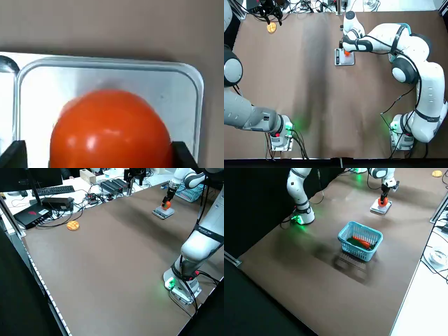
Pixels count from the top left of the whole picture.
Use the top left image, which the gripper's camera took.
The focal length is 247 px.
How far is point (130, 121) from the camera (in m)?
0.123
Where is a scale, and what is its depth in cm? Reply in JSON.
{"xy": [40, 101], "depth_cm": 19.5}
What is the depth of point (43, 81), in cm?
19.3
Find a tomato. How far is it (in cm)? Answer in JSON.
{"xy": [110, 151], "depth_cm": 11.7}
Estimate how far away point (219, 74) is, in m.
0.225
